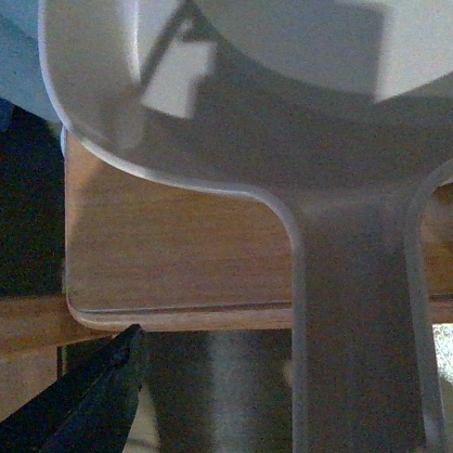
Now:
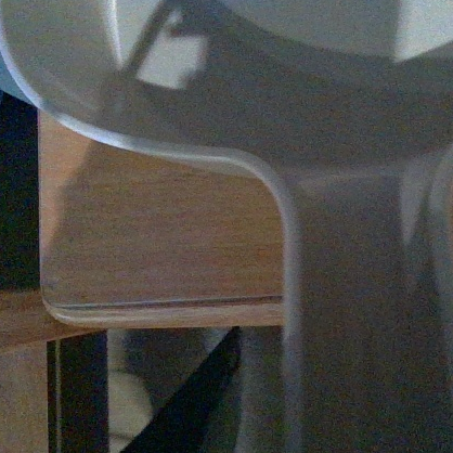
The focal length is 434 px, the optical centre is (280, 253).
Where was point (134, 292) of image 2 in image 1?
[151, 298]
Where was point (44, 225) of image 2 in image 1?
[71, 239]
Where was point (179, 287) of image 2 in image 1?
[191, 294]
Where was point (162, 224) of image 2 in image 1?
[176, 239]
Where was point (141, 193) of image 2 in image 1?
[158, 211]
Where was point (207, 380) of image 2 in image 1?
on the gripper
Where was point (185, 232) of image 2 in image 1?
[197, 245]
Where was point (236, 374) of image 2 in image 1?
on the gripper
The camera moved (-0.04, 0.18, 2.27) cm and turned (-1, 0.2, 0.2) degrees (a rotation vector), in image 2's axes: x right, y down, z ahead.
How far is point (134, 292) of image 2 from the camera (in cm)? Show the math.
In image 1: (151, 298)
Lens distortion: small
Corrected for the turn = (151, 298) rotated by (1, -0.2, -0.2) degrees = (150, 291)
Parallax in x = 150 − 134 = 16 px
Pixels from centre = 150 − 280 = -130 px
Depth = (focal length × move right − pixels from centre × move ahead) ÷ parallax = (434 × (-0.04) − (-130) × 2.27) ÷ 16 = (-17.36 − (-295.1)) ÷ 16 = 277.74 ÷ 16 = 17.4 cm
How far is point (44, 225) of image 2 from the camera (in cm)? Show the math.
In image 1: (71, 239)
Lens distortion: small
Corrected for the turn = (71, 239) rotated by (1, -0.2, -0.2) degrees = (69, 232)
Parallax in x = 69 − 44 = 25 px
Pixels from centre = 69 − 280 = -211 px
Depth = (focal length × move right − pixels from centre × move ahead) ÷ parallax = (434 × (-0.04) − (-211) × 2.27) ÷ 25 = (-17.36 − (-478.97)) ÷ 25 = 461.61 ÷ 25 = 18.5 cm
